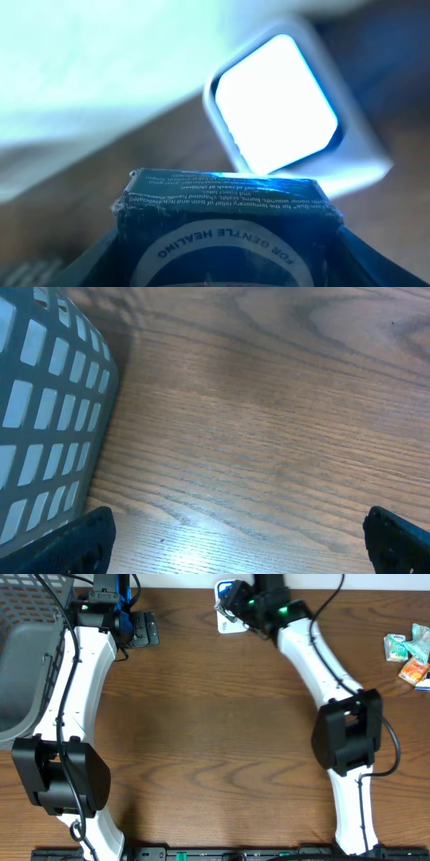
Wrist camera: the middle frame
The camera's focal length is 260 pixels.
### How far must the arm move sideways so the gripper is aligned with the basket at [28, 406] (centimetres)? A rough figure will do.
12 cm left

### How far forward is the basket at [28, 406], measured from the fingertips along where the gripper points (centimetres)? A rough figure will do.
~7 cm

